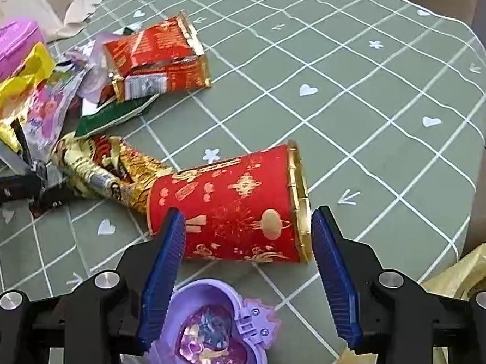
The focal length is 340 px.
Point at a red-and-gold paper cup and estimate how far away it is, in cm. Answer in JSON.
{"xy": [245, 207], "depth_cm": 16.1}
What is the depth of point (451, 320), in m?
0.062
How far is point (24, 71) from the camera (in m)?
0.302
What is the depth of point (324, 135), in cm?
25.4
